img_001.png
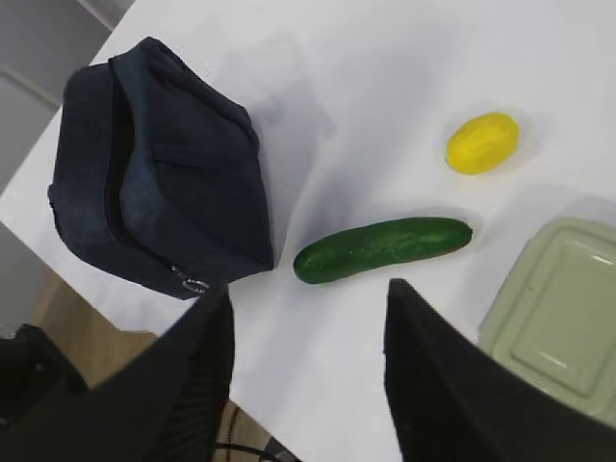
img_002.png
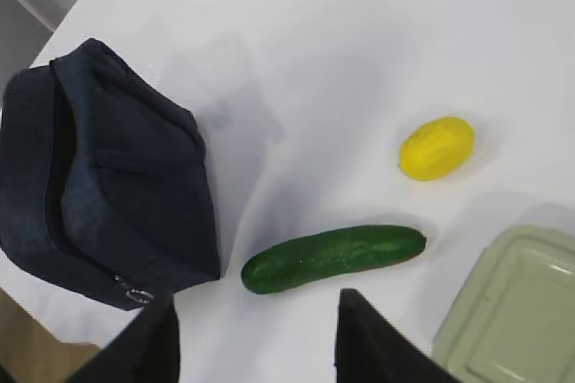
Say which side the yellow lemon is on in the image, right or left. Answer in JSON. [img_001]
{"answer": "right"}

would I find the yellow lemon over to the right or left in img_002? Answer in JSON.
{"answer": "right"}

